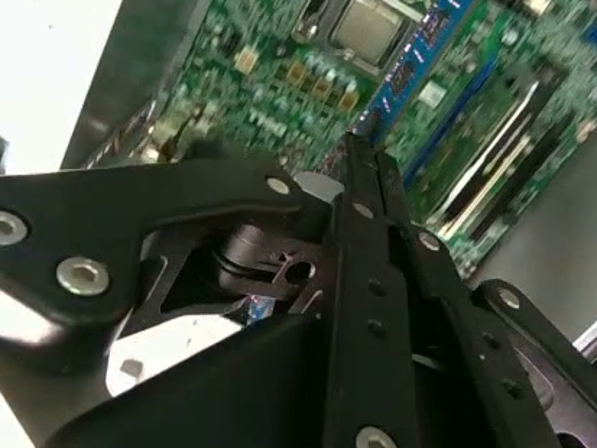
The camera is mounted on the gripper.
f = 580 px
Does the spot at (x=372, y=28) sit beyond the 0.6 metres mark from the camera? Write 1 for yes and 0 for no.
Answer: 0
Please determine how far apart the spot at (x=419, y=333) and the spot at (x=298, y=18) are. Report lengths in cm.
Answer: 27.2
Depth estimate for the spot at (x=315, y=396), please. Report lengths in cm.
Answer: 7.3
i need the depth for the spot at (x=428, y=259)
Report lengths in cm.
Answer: 12.4
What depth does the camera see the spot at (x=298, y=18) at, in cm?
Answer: 33.8
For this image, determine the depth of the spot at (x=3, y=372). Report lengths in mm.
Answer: 72
